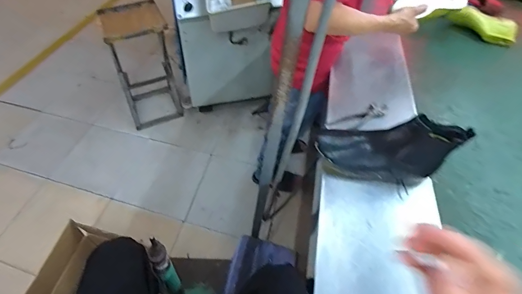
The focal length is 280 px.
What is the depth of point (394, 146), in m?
0.575
